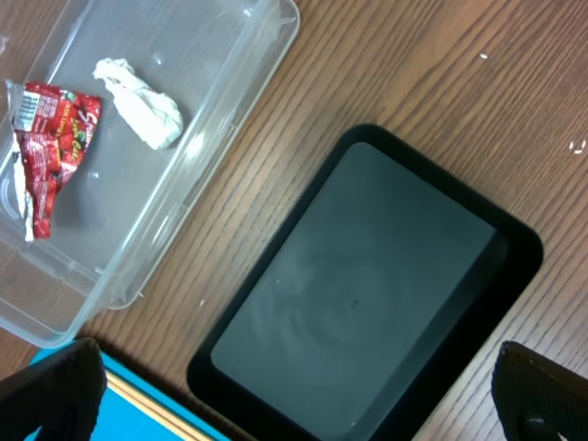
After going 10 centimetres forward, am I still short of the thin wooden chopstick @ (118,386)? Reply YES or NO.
YES
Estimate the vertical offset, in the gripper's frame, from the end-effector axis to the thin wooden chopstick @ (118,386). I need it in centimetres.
23.8 down
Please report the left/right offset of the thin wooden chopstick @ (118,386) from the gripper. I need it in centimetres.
16.9 left
